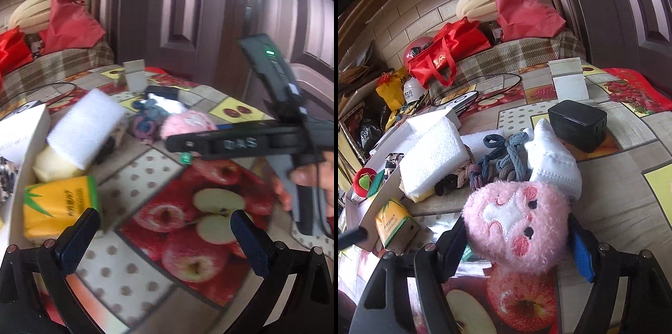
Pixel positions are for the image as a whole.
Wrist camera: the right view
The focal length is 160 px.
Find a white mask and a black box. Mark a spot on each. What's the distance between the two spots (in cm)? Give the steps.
White mask: at (552, 159), depth ≈ 11.9 cm
Black box: at (578, 125), depth ≈ 14.9 cm
Offset in the image plane ≈ 5.2 cm
Depth offset = 14.9 − 11.9 = 3.0 cm
Straight-line distance = √(offset in the image plane² + depth offset²) = √(5.2² + 3.0²) = 6.0 cm
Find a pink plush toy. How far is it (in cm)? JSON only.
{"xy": [516, 223], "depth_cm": 8.6}
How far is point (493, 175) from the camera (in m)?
0.142
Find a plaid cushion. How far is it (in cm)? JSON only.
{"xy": [519, 52], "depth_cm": 50.4}
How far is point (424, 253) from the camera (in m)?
0.065
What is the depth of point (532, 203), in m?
0.090
